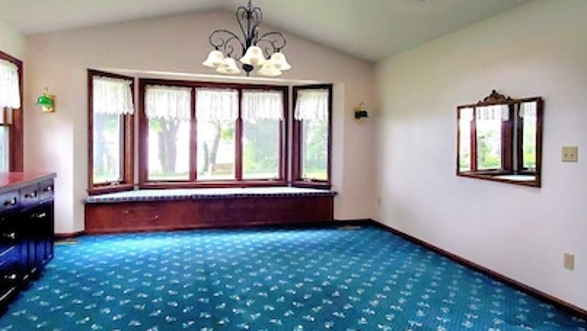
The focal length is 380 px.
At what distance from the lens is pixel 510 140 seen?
3.35m

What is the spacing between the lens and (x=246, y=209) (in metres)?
5.19

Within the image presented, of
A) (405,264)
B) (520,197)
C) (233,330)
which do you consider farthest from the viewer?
(405,264)

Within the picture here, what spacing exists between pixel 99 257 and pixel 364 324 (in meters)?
2.73

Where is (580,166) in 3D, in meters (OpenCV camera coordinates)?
(2.01, 0.00, 2.75)

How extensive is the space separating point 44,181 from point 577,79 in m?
4.32

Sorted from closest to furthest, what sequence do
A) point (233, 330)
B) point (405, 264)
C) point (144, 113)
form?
point (233, 330) < point (405, 264) < point (144, 113)

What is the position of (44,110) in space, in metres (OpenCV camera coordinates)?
(-2.86, -0.64, 4.21)

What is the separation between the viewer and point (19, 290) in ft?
9.57

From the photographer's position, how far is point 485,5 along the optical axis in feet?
10.6

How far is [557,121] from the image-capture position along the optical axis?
9.58ft

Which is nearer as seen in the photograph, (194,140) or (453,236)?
(453,236)

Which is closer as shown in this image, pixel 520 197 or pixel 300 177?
pixel 520 197

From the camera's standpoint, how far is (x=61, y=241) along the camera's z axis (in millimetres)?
4324

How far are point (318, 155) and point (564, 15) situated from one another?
340 centimetres

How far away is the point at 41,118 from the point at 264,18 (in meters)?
2.91

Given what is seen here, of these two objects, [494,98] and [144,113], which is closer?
[494,98]

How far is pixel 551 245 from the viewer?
2.98 m

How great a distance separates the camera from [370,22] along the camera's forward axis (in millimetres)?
4080

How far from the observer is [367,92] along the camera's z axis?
5392 millimetres

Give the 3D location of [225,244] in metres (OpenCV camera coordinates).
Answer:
(-0.80, 0.90, 4.40)

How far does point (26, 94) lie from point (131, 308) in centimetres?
302

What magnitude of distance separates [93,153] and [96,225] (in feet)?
2.91
